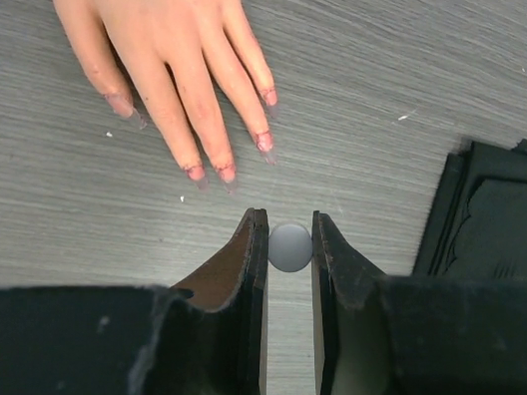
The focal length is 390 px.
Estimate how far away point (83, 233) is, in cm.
22.7
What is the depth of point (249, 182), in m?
0.25
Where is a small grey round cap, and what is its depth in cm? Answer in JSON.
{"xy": [290, 239], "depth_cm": 12.8}
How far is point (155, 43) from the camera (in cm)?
18.7
